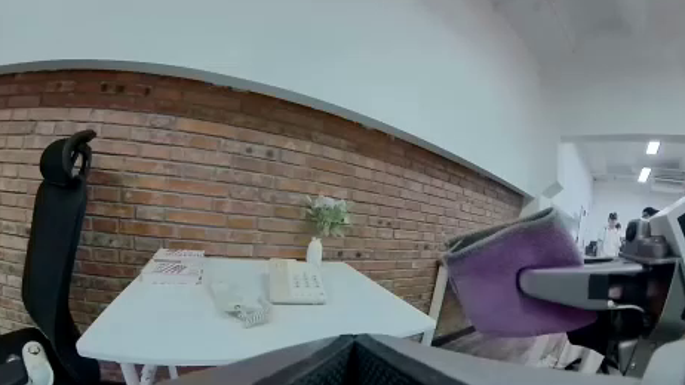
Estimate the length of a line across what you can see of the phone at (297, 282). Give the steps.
Real span ≈ 15.0 cm
Opposite edges: (270, 282), (322, 282)
Apparent span = 322 - 270 = 52 px
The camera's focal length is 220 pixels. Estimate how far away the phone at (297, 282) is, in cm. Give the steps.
Distance = focal length × real span / apparent span = 220 × 15.0 / 52 = 63.5 cm
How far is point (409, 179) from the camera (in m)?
1.254
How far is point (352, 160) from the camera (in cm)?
106.0
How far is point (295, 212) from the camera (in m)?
0.963
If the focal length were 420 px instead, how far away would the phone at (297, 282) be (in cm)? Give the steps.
Distance = focal length × real span / apparent span = 420 × 15.0 / 52 = 121.2 cm
